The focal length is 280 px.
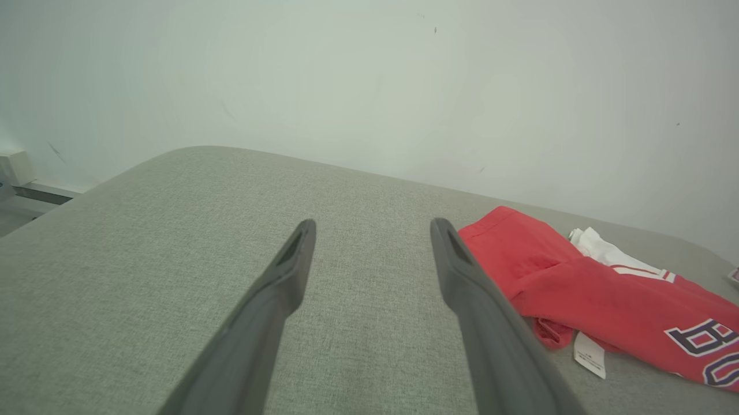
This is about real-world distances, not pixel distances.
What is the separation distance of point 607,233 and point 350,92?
0.533 metres

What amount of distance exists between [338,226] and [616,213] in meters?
0.748

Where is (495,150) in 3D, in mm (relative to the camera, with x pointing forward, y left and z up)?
(625, -282, 153)

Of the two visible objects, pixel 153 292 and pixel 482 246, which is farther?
pixel 482 246

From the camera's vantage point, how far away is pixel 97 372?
163 mm

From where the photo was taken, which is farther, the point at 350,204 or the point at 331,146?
the point at 331,146

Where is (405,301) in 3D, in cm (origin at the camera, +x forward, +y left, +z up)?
(24.2, -3.0, -7.2)

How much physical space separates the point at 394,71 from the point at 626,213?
670 millimetres

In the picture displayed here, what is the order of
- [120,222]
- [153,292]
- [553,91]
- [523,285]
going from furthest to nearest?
[553,91] > [120,222] > [523,285] > [153,292]

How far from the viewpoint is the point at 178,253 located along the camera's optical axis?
0.806 ft

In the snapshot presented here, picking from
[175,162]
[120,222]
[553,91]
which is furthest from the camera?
[553,91]

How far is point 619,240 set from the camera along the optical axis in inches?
16.74

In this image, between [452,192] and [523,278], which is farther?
[452,192]

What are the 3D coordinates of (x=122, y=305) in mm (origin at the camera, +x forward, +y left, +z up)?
(199, 184, -65)

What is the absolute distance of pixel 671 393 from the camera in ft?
0.698

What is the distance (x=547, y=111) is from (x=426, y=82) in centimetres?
26.4

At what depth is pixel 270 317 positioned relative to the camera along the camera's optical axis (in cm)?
7.1

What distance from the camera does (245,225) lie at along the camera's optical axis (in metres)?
0.291

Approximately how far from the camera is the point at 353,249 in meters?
0.285

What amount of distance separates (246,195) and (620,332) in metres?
0.394

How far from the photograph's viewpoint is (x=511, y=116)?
58.8 centimetres

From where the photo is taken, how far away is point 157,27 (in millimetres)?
540

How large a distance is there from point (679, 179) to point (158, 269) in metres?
1.008
